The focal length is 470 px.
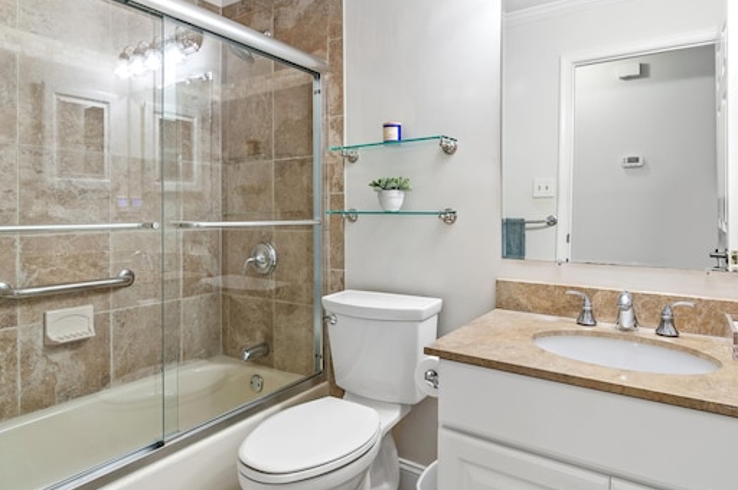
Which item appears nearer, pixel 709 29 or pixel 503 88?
pixel 709 29

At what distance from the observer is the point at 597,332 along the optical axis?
4.59 ft

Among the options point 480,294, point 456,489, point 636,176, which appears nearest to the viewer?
point 456,489

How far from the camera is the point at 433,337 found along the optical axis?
1725mm

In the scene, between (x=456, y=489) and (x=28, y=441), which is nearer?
(x=456, y=489)

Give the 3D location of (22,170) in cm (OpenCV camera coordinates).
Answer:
(-125, -27, 166)

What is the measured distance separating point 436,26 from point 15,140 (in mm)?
1581

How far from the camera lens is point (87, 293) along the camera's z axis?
1.84 m

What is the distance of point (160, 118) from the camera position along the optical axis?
1777mm

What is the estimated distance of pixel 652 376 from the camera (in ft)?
3.36

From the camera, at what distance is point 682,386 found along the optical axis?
0.96 metres

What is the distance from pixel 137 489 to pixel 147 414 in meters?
0.31

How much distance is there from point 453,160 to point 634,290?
740mm

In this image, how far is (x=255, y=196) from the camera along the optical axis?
2.08m

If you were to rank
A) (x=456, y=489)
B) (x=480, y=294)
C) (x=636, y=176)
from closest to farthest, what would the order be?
(x=456, y=489)
(x=636, y=176)
(x=480, y=294)

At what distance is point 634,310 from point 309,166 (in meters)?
1.37

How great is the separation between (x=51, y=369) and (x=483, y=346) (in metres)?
1.61

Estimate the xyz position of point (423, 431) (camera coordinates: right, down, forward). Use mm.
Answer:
(215, 751, 1884)

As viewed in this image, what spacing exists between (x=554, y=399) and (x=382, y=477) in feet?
3.10

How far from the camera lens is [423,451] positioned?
6.19 feet

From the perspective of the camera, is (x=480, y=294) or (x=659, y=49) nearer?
(x=659, y=49)

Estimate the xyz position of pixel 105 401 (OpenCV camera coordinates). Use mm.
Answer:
(-1018, 605, 1773)

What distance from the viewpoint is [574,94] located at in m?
1.53
